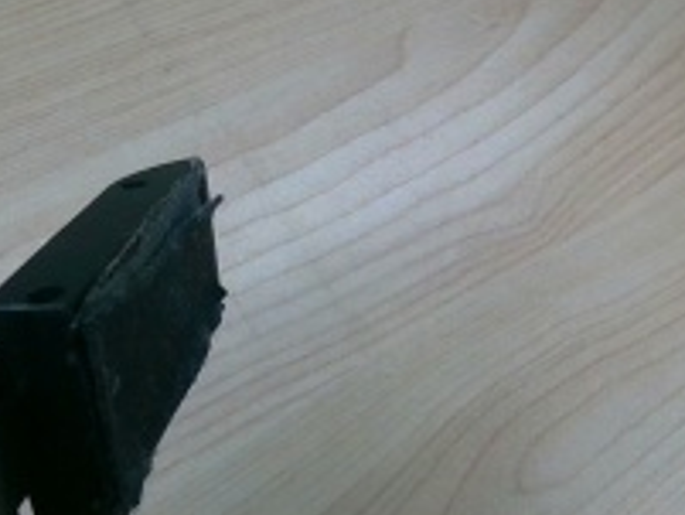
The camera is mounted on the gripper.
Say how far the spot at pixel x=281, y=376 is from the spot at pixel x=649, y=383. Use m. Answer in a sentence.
I get 0.091 metres.
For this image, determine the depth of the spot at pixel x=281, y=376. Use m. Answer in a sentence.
That's 0.178 metres.
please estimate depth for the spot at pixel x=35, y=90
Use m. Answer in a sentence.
I'd estimate 0.213 metres.
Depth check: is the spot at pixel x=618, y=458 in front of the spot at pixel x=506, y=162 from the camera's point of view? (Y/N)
Y
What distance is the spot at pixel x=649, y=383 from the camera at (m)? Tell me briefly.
Roughly 0.180 metres from the viewpoint.
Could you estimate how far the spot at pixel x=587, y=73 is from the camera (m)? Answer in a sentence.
I'd say 0.226 metres.
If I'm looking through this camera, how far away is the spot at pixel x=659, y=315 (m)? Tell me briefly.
Somewhere near 0.188 metres.
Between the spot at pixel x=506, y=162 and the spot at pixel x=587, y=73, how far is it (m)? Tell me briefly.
0.047 metres
